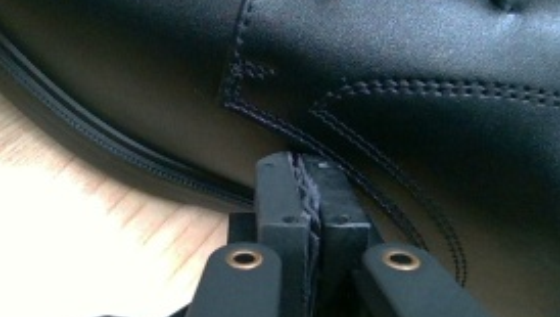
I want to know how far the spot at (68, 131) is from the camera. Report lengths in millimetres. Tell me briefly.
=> Depth: 124 millimeters.
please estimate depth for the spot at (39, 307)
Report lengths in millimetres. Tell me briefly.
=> I'd estimate 113 millimeters.
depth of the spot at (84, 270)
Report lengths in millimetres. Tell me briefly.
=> The camera is 123 millimeters from the spot at (84, 270).
